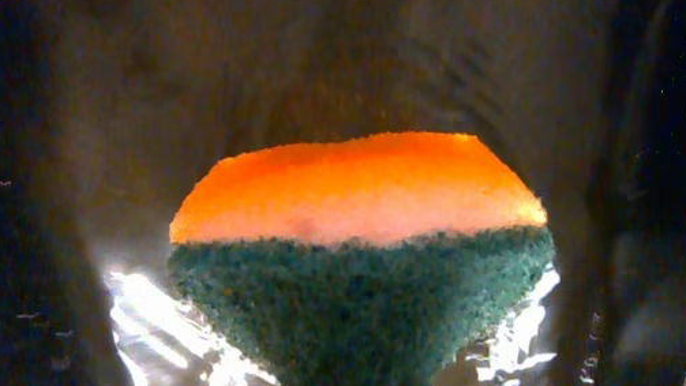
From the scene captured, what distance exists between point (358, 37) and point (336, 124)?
24 mm

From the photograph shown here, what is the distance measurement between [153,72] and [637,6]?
0.412ft

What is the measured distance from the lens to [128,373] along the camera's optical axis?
0.558 ft

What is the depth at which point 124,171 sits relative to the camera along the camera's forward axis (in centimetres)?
13.6

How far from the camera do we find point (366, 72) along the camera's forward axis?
117 mm

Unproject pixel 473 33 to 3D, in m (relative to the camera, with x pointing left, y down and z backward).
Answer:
(-0.033, -0.041, -0.111)

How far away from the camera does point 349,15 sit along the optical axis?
11.2cm

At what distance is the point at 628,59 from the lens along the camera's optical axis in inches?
4.29

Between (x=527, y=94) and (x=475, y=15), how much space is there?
25 millimetres

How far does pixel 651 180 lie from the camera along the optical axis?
0.372ft

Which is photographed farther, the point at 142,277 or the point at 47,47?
the point at 142,277

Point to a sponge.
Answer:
[359,261]

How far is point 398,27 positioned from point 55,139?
10.4 centimetres

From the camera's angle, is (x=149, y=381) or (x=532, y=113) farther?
(x=149, y=381)

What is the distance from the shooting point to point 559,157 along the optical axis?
4.80 inches

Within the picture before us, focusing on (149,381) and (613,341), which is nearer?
(613,341)

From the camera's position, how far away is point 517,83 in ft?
0.38

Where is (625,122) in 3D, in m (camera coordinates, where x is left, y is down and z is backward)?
(-0.077, -0.019, -0.115)
